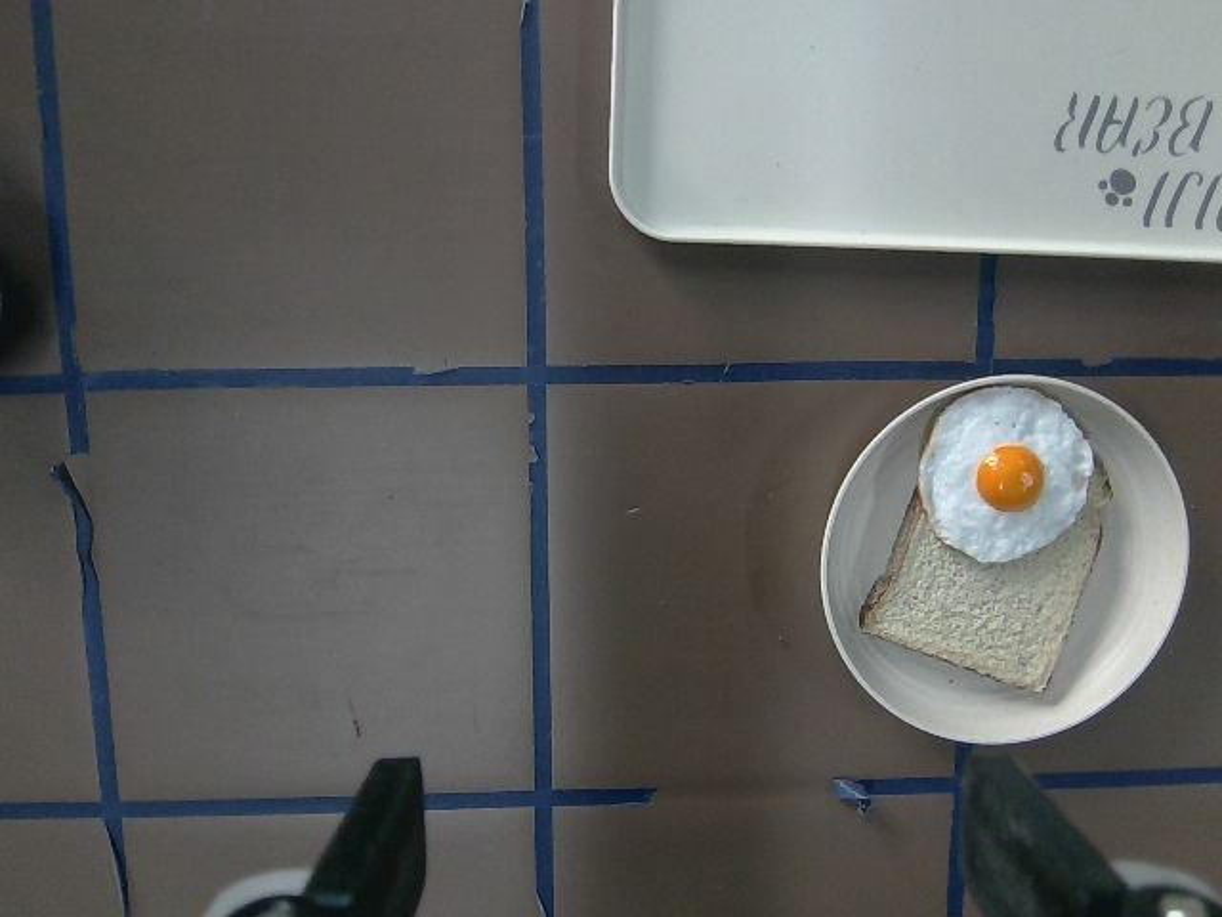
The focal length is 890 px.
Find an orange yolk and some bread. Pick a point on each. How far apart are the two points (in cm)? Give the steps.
Orange yolk: at (1007, 476), depth ≈ 44.7 cm
Bread: at (995, 619), depth ≈ 47.5 cm
Offset in the image plane ≈ 7.8 cm
Depth offset = 47.5 - 44.7 = 2.8 cm
Total distance = √(offset in the image plane² + depth offset²) = √(7.8² + 2.8²) = 8.3 cm
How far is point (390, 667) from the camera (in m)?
0.486
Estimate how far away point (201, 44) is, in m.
0.439
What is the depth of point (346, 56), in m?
0.442
